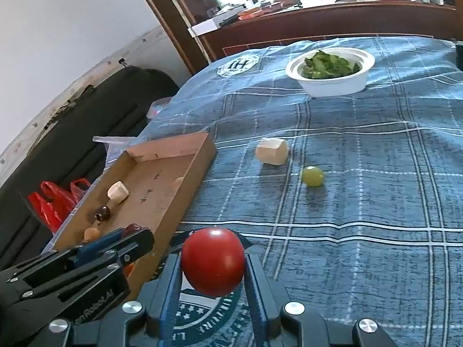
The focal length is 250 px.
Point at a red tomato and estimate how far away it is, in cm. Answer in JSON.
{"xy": [213, 260], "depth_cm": 10.7}
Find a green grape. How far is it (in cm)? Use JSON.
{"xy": [313, 175], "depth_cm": 23.6}
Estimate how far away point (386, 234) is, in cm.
16.9
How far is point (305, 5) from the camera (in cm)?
62.1
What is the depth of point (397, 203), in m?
0.180
